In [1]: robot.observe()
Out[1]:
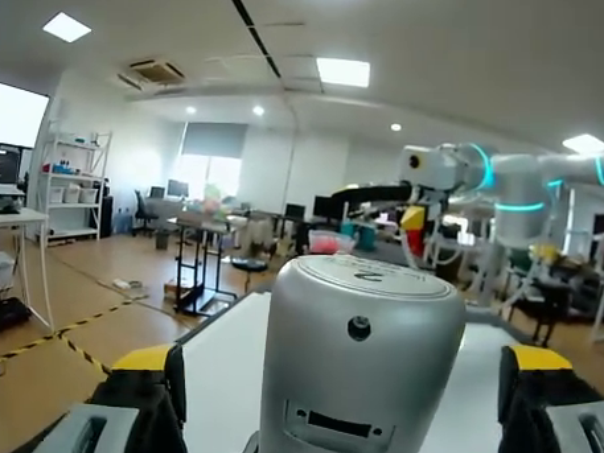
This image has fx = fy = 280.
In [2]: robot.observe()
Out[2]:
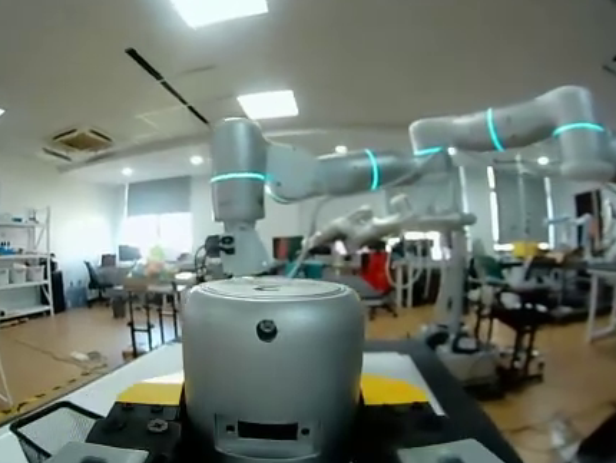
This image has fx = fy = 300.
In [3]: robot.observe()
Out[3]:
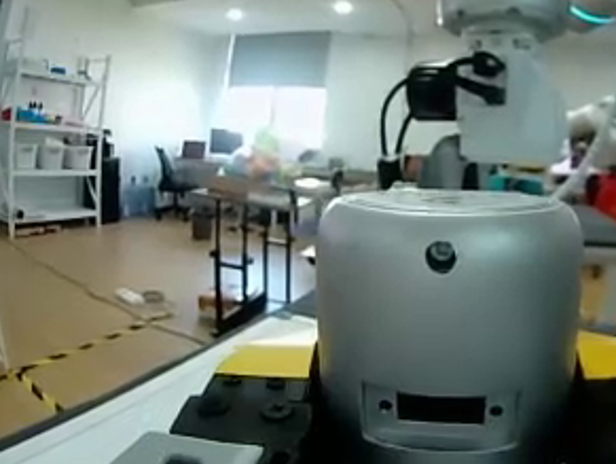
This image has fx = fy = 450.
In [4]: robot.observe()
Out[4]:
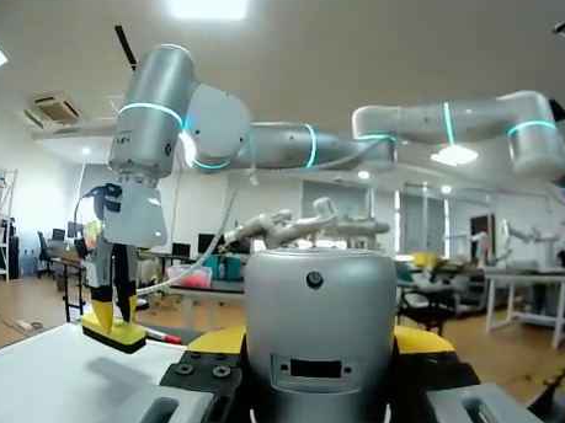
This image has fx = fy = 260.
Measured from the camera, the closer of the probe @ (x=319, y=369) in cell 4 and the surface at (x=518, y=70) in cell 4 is the probe @ (x=319, y=369) in cell 4.
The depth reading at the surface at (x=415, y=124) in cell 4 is 0.50 m.
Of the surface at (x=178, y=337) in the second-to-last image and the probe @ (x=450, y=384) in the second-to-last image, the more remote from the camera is the surface at (x=178, y=337) in the second-to-last image.
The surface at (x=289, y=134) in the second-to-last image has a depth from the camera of 5.04 m.
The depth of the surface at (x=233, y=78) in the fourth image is 2.44 m.
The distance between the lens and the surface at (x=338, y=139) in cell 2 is 4.22 m.
